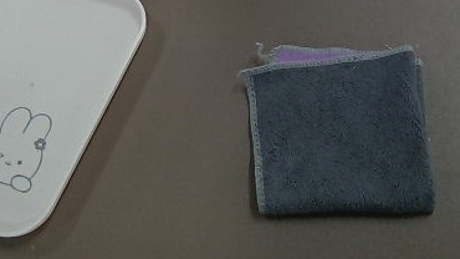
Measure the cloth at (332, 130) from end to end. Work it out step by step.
Actual size ≈ 12.3 cm
Endpoints: (252, 131), (426, 129)
Apparent size = √((426 - 252)² + (131 - 129)²) = 174 px
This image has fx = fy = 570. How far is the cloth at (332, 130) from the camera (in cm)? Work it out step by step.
Depth = focal length · actual size / apparent size = 570 · 12.3 / 174 = 40.3 cm
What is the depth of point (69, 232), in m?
0.425
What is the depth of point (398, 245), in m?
0.387
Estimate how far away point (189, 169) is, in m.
0.431
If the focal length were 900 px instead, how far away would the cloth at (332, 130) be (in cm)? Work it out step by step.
Depth = focal length · actual size / apparent size = 900 · 12.3 / 174 = 63.6 cm
